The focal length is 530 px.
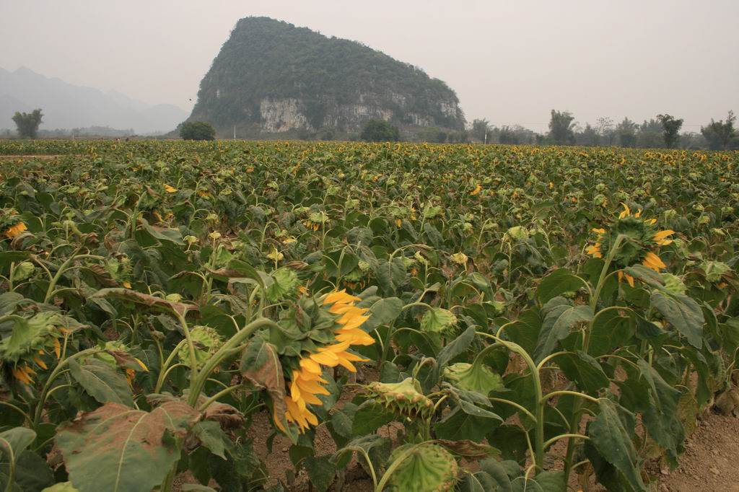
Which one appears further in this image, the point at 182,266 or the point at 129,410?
the point at 182,266

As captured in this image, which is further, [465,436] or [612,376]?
[612,376]

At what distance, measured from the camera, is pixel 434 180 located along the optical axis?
1026 cm

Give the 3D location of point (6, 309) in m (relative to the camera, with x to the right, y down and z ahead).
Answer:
(-1.03, 0.18, 1.51)

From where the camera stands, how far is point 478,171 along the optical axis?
12797 millimetres

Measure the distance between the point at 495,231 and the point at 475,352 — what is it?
2443 millimetres

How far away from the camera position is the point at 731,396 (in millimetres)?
3070

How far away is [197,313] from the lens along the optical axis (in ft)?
6.17

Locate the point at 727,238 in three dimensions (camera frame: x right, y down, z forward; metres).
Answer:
(3.70, -0.08, 5.51)

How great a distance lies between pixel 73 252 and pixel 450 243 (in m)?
2.97

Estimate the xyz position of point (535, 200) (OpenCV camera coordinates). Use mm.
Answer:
(2127, -579, 6832)

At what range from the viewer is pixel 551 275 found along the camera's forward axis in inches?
76.7

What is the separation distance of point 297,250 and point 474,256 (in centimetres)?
163

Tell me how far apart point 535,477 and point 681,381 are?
1914 millimetres

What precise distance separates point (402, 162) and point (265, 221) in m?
9.40

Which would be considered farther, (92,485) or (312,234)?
(312,234)

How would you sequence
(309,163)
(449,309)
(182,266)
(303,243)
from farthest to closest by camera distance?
(309,163) > (303,243) > (182,266) > (449,309)

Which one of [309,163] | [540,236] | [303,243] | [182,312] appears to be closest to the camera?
[182,312]

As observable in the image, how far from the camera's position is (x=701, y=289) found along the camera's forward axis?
295 centimetres

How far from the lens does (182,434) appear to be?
784mm

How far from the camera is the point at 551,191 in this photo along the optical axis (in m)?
10.1

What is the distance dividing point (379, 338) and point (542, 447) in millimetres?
766

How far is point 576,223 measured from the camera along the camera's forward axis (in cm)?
643
